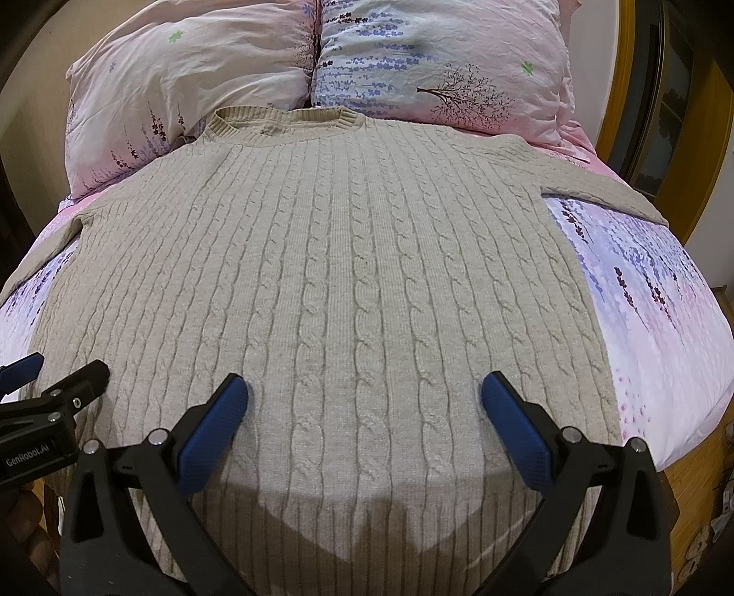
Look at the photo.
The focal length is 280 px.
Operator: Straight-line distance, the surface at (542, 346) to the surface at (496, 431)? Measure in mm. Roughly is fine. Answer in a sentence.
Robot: That's roughly 51mm.
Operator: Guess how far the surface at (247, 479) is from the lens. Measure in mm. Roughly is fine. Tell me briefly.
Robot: About 86mm.
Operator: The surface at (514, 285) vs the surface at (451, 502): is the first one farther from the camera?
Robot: Yes.
